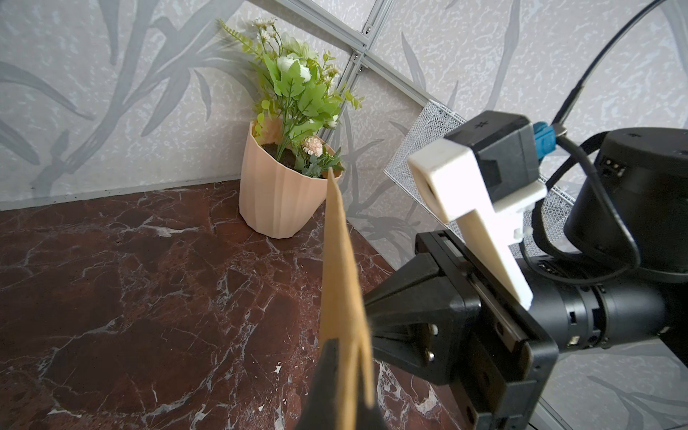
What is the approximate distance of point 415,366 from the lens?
153 mm

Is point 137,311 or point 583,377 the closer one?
point 137,311

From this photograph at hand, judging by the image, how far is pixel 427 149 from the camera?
4.76 inches

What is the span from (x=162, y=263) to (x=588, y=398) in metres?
0.922

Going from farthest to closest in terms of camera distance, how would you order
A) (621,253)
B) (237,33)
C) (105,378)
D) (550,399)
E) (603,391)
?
(550,399)
(603,391)
(237,33)
(105,378)
(621,253)

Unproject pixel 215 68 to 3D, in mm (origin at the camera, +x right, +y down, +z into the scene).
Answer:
(-243, -260, 457)

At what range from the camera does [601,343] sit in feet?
0.472

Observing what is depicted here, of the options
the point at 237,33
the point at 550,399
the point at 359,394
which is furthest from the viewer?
the point at 550,399

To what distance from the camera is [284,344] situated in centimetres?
39.7

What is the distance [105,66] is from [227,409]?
1.564 feet

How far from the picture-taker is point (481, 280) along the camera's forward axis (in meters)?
0.146

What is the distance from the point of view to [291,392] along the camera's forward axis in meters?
0.356

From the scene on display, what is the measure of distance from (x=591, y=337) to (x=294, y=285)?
0.426 meters

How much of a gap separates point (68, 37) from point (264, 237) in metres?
0.385

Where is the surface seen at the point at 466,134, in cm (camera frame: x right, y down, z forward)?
(5.7, -3.5, 11.2)

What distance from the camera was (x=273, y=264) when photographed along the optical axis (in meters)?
0.496

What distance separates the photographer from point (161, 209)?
455mm

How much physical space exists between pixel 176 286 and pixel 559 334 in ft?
1.482

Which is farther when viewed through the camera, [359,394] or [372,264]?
[372,264]

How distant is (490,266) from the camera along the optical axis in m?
0.137

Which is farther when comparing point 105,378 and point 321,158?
point 321,158

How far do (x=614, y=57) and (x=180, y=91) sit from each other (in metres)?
0.784

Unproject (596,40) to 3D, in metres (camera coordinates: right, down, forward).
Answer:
(0.462, -0.300, 0.444)
